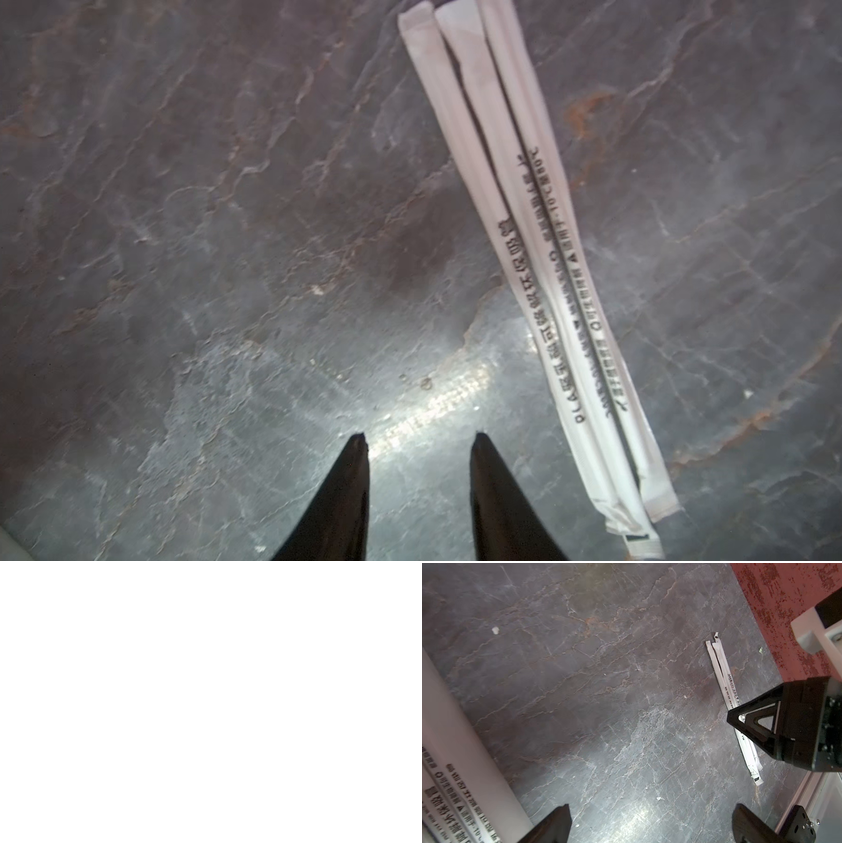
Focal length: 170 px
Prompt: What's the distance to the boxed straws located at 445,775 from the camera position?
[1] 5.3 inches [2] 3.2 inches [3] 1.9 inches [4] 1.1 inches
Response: 1

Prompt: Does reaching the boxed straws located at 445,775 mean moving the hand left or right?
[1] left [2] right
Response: 1

